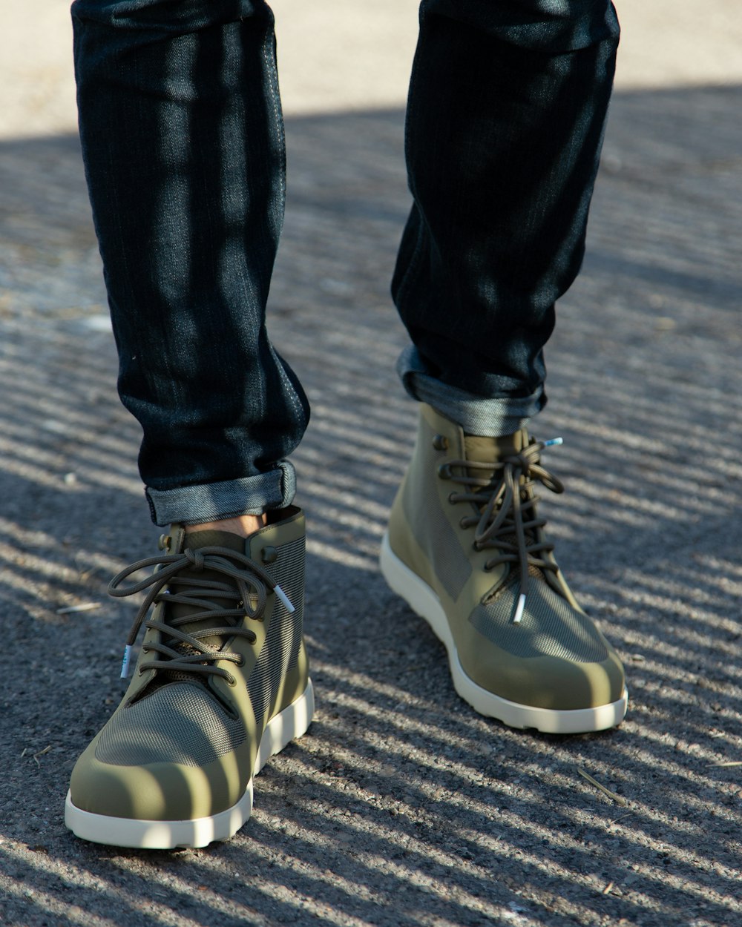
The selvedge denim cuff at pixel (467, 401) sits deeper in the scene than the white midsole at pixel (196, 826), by 17.1cm.
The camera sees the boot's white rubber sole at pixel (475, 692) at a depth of 112.3cm.
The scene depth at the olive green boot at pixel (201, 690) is 103.0cm.
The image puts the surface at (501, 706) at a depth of 110.7cm.
